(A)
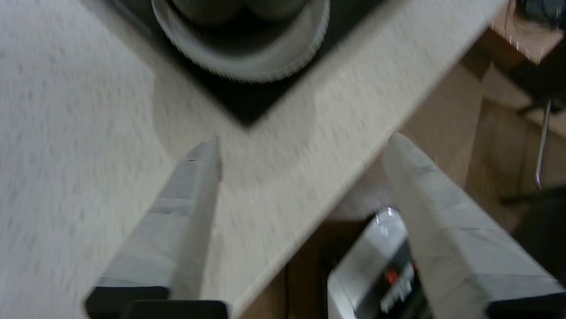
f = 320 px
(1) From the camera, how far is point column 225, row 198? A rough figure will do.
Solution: I'd say 18 cm.
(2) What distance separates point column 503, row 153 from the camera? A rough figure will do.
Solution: Roughly 133 cm from the viewpoint.
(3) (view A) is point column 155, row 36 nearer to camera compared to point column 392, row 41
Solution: yes
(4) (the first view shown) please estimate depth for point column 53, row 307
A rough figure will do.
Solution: Maybe 15 cm.
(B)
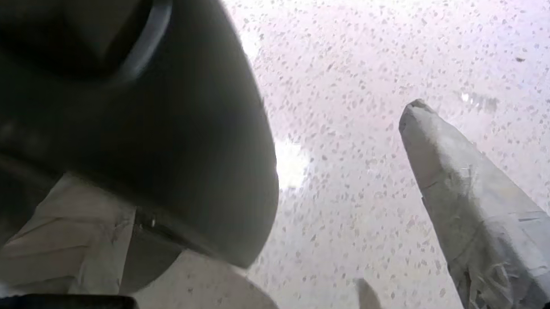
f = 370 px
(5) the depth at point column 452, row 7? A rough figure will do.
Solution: Looks like 28 cm.
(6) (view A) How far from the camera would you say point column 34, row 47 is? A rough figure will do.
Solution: Maybe 19 cm.
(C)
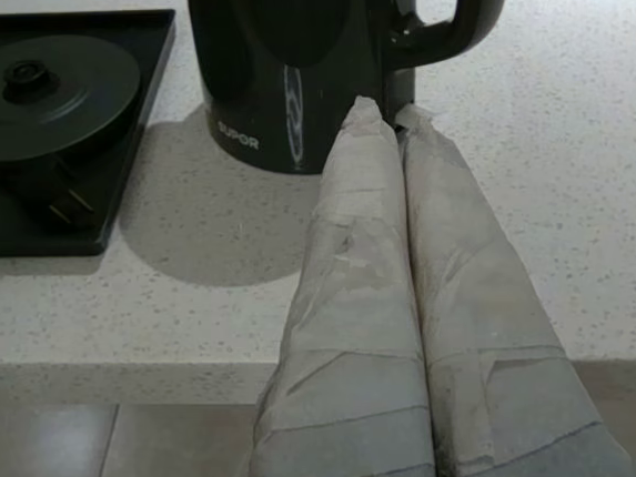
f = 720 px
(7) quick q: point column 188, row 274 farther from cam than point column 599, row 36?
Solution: no
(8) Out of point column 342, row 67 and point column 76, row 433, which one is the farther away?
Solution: Looks like point column 76, row 433.
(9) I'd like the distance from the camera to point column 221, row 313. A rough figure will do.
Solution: Depth: 36 cm.
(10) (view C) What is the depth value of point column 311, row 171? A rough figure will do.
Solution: Maybe 43 cm.
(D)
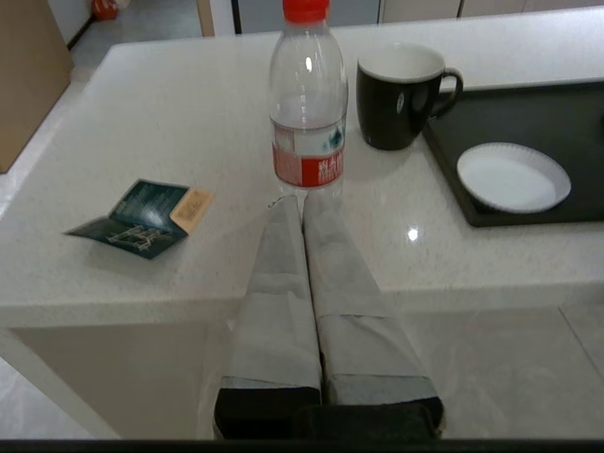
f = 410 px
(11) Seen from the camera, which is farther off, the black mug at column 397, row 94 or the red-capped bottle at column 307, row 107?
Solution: The black mug sits farther back.
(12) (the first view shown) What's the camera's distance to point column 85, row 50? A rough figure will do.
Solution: Roughly 19 cm.
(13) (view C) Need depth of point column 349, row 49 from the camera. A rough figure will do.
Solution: Around 37 cm.
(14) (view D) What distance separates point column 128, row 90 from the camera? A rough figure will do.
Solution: Depth: 63 cm.
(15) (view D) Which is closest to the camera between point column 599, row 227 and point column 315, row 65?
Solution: Point column 315, row 65 is closer.
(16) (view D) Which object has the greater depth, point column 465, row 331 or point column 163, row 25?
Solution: The farther one is point column 163, row 25.
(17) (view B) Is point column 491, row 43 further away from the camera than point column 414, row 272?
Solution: yes
